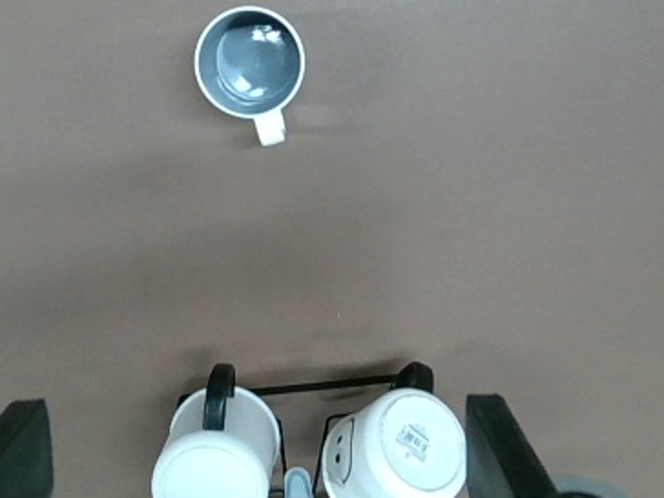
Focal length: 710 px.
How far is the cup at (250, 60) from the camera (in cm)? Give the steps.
Physical span ≈ 8.8 cm
Edges: (233, 116), (266, 10)
Span in the image = sqrt((266 - 233)^2 + (116 - 10)^2) = 111 px
Distance from the camera = focal length * physical span / span in the image = 710 * 8.8 / 111 = 56.3 cm
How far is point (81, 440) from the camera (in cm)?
67.5
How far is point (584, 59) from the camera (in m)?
0.613
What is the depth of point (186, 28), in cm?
61.3
